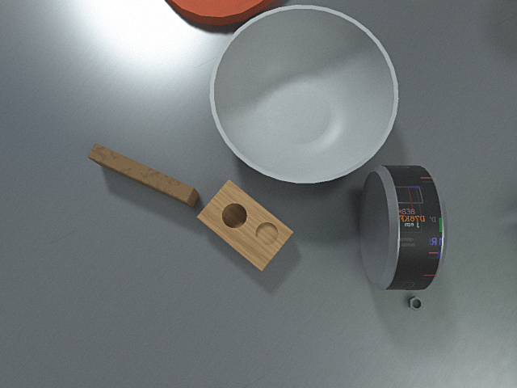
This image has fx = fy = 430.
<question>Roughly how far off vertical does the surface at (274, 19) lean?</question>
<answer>12 degrees</answer>
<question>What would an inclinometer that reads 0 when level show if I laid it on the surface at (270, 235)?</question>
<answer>0 degrees</answer>
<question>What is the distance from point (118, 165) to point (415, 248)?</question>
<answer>215 millimeters</answer>
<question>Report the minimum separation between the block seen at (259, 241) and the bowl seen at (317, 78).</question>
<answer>20 millimeters</answer>
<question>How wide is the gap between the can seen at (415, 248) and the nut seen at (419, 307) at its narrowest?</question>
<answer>22 millimeters</answer>
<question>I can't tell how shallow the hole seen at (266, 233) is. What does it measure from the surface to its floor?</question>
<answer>3 millimeters</answer>
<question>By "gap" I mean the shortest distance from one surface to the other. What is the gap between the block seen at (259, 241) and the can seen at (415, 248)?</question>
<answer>53 millimeters</answer>
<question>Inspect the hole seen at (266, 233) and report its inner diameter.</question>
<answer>17 millimeters</answer>
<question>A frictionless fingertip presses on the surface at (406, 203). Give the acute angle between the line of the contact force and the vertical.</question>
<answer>15 degrees</answer>
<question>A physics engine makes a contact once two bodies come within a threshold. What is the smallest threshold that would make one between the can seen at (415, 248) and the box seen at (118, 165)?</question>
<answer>127 millimeters</answer>
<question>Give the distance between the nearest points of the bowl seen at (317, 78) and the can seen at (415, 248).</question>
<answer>7 millimeters</answer>
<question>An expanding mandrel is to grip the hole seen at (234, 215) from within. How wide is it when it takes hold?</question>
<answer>19 millimeters</answer>
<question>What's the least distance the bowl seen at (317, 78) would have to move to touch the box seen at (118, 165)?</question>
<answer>40 millimeters</answer>
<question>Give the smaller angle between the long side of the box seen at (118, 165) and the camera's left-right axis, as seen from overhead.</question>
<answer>25 degrees</answer>
